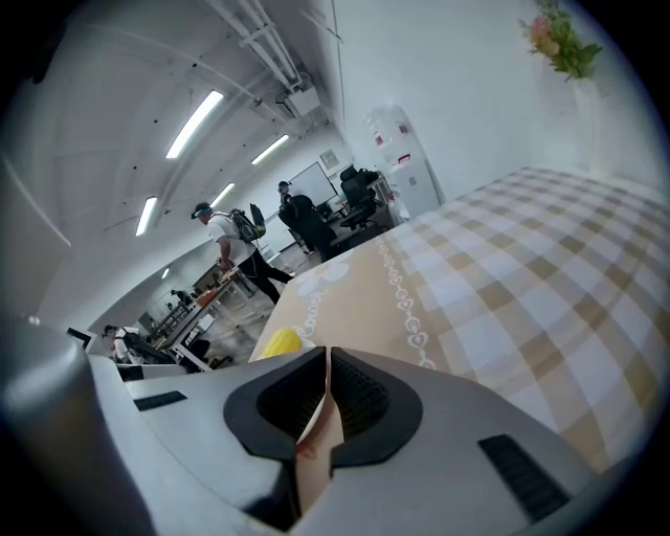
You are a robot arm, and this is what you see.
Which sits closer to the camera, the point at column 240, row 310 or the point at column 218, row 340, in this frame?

the point at column 218, row 340

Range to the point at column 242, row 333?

157.4 cm

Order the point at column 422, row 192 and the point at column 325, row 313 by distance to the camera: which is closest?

the point at column 325, row 313

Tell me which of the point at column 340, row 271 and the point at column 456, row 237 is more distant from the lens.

the point at column 340, row 271

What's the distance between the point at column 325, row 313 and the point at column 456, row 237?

23.7 cm

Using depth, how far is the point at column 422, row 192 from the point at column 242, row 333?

217.2 cm

